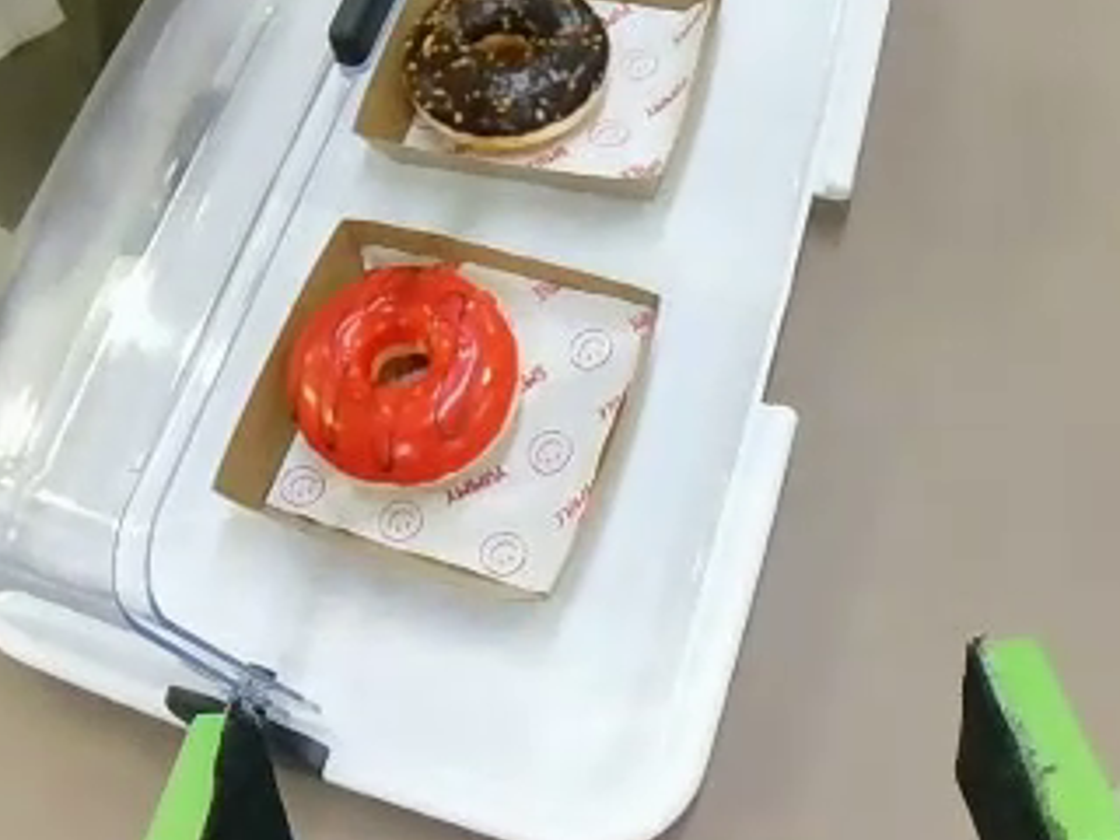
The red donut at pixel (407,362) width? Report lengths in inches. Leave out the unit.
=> 3.5
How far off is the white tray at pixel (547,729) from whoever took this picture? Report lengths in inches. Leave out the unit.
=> 17.4
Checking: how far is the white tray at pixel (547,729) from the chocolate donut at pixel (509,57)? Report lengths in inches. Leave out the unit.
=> 11.4
